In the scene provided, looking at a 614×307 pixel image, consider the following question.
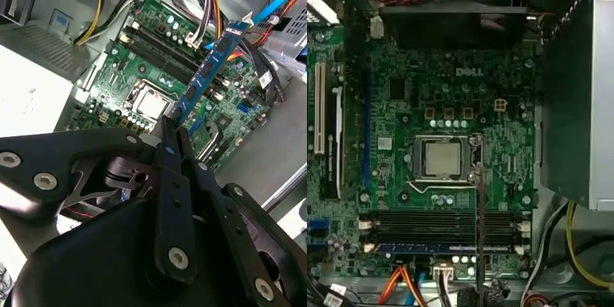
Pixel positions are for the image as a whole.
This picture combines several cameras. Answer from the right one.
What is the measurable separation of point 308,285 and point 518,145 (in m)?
0.224

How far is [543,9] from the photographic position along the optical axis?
0.289m

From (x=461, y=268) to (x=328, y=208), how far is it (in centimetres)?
14.1

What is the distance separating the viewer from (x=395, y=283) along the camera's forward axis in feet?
1.148

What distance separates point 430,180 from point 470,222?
0.056 meters

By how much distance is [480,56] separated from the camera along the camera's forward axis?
377 mm

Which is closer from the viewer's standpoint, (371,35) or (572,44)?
(572,44)

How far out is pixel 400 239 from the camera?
37.2 centimetres

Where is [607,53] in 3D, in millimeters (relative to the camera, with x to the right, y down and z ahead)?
(89, -60, 235)

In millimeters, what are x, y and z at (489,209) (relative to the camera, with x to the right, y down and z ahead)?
(28, 54, 379)

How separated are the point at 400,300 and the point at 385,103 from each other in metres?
0.183

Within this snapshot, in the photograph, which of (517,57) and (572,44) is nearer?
(572,44)

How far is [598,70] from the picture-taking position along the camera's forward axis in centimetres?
23.6

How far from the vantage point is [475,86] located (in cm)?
37.8

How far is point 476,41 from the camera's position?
0.297 m

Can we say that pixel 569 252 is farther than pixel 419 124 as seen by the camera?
No

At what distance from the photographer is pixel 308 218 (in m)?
0.377
